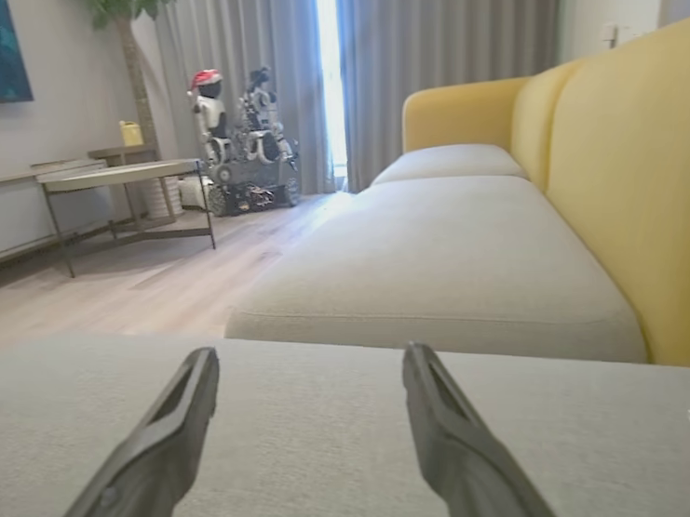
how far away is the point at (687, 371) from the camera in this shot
About 37.5 centimetres.
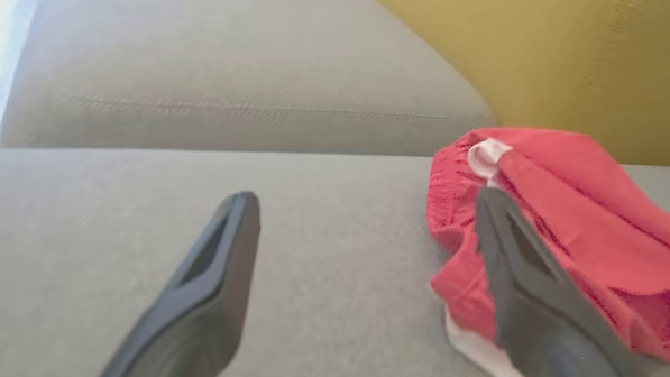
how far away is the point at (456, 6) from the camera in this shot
About 86.1 centimetres.
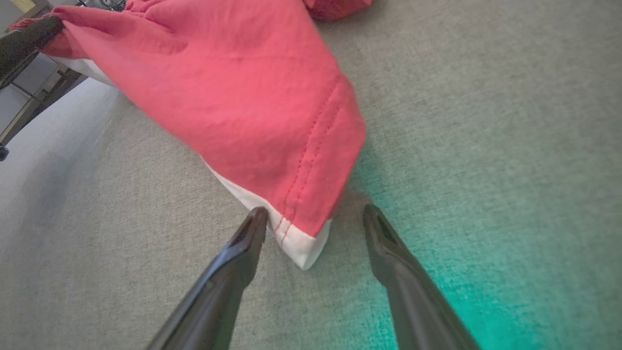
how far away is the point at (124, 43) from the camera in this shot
About 17.4 centimetres.
